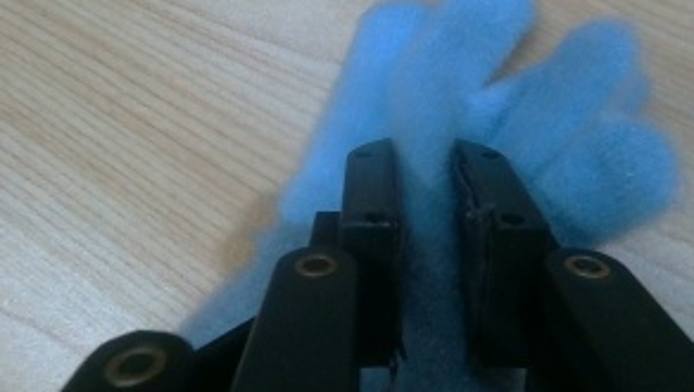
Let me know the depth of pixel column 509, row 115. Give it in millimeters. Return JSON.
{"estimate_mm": 101}
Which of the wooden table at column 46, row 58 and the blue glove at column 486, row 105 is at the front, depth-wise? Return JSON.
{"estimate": "blue glove"}
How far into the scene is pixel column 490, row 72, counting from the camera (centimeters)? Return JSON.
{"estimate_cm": 10.3}
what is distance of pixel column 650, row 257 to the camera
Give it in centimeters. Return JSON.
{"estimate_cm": 10.5}
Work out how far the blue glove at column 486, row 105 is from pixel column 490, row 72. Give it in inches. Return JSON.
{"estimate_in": 0.3}
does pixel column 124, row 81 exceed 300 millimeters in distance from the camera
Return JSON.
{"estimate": false}
